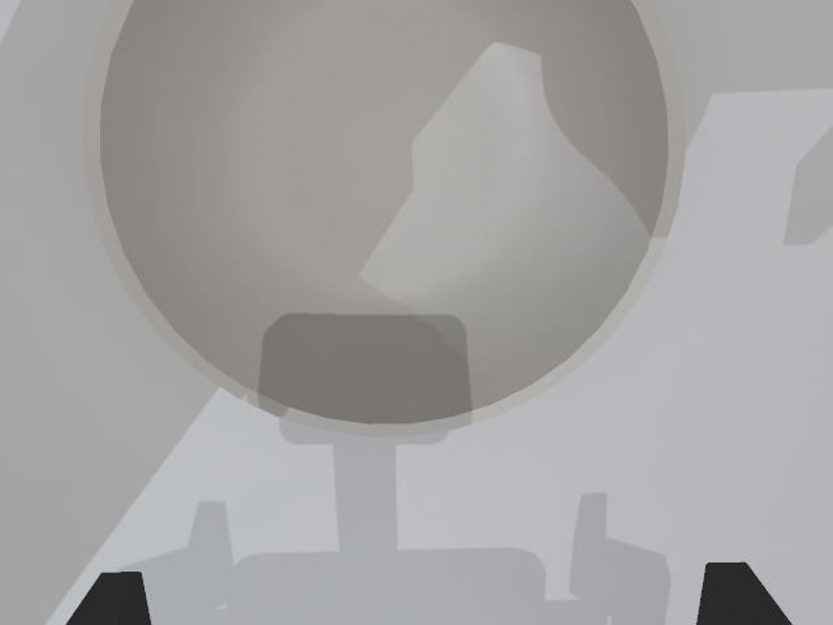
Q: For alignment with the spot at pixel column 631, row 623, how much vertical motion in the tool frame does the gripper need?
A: 0.072 meters down
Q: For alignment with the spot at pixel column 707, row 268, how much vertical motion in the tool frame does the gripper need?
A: 0.038 meters up
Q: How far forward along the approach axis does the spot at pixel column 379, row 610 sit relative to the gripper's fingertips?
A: 0.068 meters
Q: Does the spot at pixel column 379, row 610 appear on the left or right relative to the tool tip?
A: Left
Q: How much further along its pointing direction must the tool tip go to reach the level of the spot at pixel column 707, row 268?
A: 0.067 meters
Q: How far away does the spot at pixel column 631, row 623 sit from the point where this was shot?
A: 0.210 meters
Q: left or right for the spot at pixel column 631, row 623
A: Right
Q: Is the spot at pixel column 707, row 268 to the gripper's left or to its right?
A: Right
